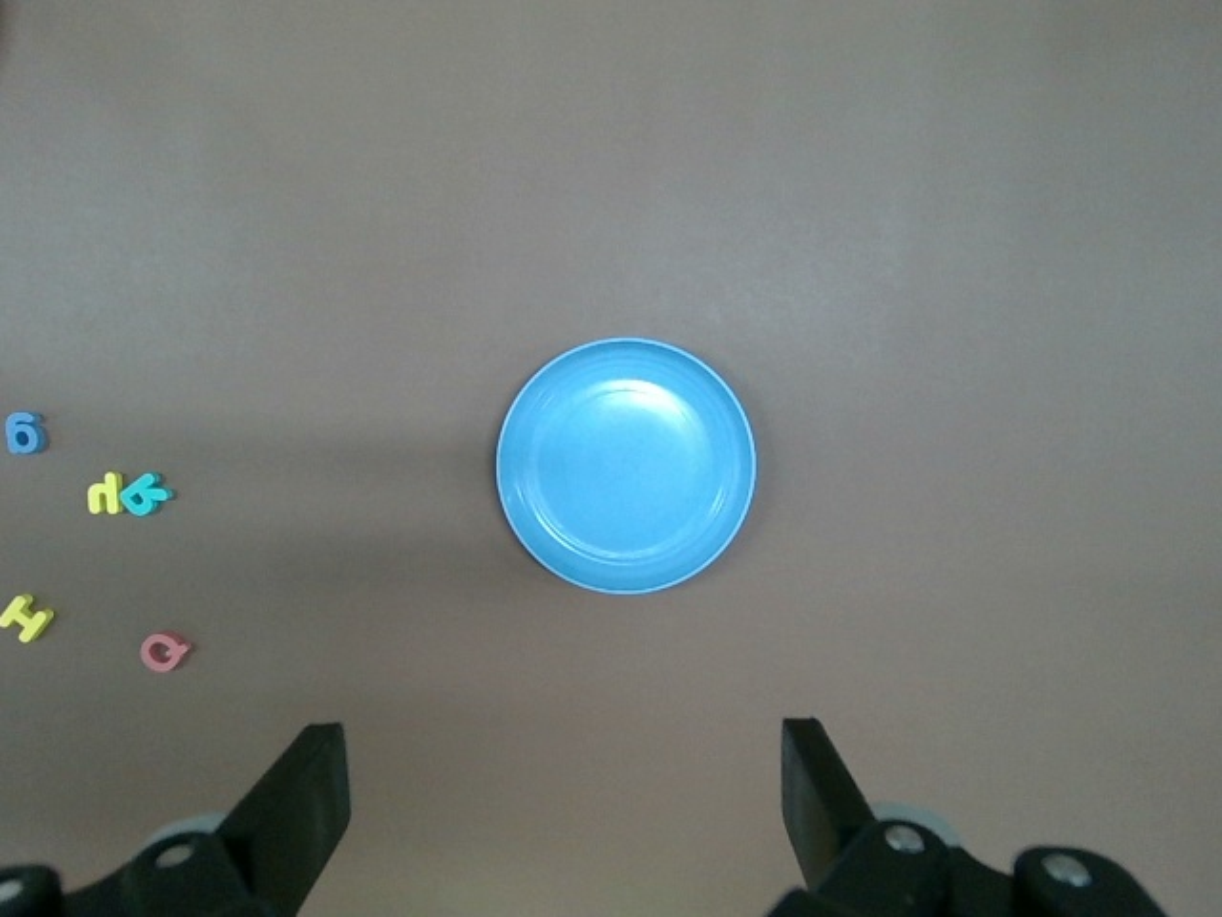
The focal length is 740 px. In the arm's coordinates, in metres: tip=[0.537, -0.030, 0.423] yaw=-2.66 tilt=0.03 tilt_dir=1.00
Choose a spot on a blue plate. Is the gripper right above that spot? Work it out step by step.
Blue plate: pixel (629, 465)
Going straight down, the gripper lands at: (611, 467)
Gap right in the image ≈ 0.014 m
Gap up in the image ≈ 0.002 m
Image right, in the arm's axes = (cos(yaw), sin(yaw)) = (cos(-2.66), sin(-2.66)) = (-0.886, -0.463)
Image up, in the arm's axes = (-sin(yaw), cos(yaw)) = (0.463, -0.886)
Move = gap right × image right + gap up × image up = 0.014 × (-0.886, -0.463) + 0.002 × (0.463, -0.886) = (-0.011, -0.008) m
Goal = tip + move = (0.537, -0.030) + (-0.011, -0.008) = (0.526, -0.038) m
Distance to move = √((-0.011)² + (-0.008)²) = 0.014 m
Lined up (within 0.02 m)? 0.014 < 0.02, so yes
